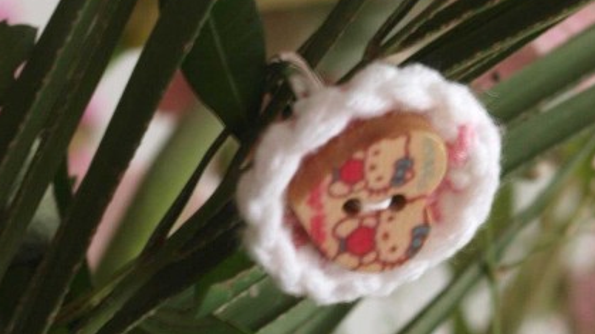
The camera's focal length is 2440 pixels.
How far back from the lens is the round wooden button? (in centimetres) 26.3 cm
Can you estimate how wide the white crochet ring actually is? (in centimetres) 2.9 cm
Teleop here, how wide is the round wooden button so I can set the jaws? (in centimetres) 1.8 cm
